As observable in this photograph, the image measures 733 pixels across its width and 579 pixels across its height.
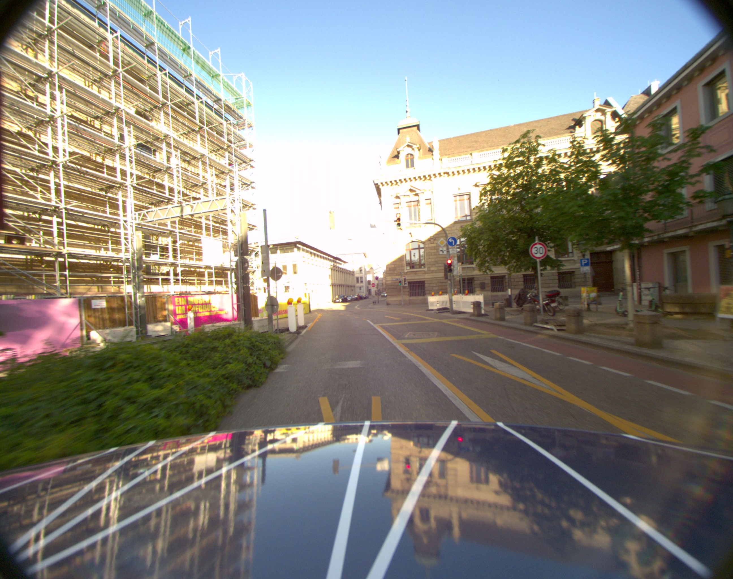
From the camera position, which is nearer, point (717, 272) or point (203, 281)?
point (717, 272)

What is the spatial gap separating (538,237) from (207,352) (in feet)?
51.8

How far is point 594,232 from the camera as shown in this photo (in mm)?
8186

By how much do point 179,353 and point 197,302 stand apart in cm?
1070

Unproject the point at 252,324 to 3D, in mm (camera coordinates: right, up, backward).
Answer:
(-4077, -1127, -9066)

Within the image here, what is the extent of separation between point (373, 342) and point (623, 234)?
7.84 m

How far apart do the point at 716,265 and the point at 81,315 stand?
2570cm

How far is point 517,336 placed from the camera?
28.3 ft

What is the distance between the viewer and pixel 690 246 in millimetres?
12513

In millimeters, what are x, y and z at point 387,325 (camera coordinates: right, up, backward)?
(982, -1642, -12641)

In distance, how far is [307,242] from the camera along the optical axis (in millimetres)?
46634

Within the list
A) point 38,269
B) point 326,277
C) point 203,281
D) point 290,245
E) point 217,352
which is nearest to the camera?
point 217,352

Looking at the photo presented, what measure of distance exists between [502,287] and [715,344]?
75.2 ft

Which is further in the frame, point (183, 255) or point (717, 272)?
point (183, 255)

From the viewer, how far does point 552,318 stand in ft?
37.8

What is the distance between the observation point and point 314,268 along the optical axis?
48.6m

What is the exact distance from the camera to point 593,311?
15026 millimetres

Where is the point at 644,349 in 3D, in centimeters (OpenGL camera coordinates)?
(569, -117, -530)

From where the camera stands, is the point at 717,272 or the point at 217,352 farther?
the point at 717,272

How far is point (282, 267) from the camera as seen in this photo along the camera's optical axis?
43.8 meters

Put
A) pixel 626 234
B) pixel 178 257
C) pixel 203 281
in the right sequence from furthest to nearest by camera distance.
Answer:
pixel 203 281, pixel 178 257, pixel 626 234

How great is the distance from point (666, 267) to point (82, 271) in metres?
31.4

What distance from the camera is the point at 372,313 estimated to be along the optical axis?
21313mm
